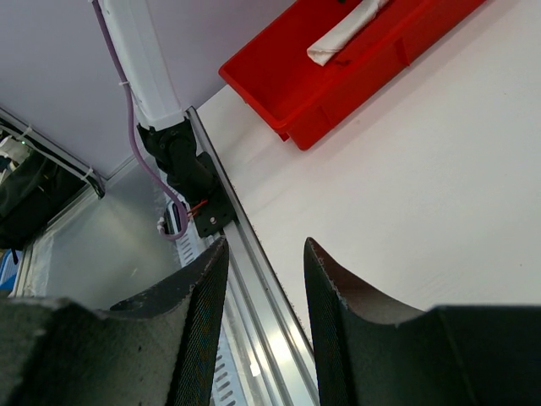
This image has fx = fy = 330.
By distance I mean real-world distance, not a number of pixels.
dist the spot at pixel (106, 121) to the spot at pixel (401, 309)? A rough figure will do.
82 centimeters
which is nearer, the spot at pixel (428, 38) or the spot at pixel (401, 309)
The spot at pixel (401, 309)
Compared with the spot at pixel (190, 320), is the spot at pixel (221, 94) closer to the camera? True or false?
False
What's the depth of the spot at pixel (126, 123) in this frame? A rough figure will do.
77 centimeters
What's the z-distance of the spot at pixel (163, 191) from the camera? A rough figure will do.
66 centimeters
Give me the depth of the spot at pixel (106, 121). A rough figure will do.
75 centimeters
